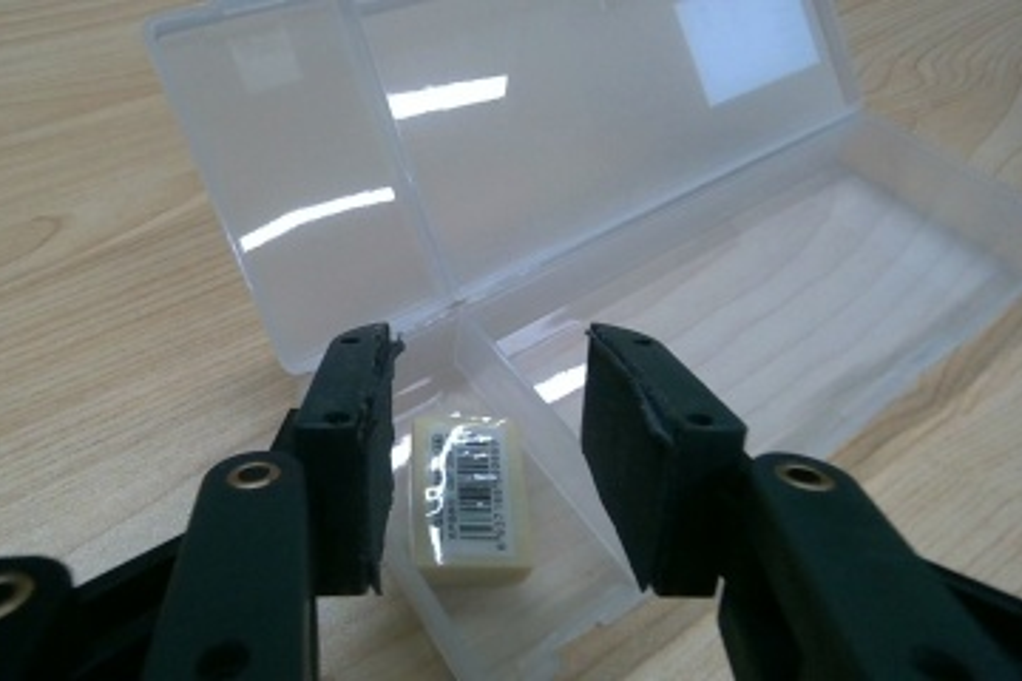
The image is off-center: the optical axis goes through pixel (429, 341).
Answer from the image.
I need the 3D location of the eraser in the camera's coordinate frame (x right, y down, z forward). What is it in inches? (0.3, 1.6, 4.6)
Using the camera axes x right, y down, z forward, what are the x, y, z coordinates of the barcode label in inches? (0.3, 1.0, 5.0)
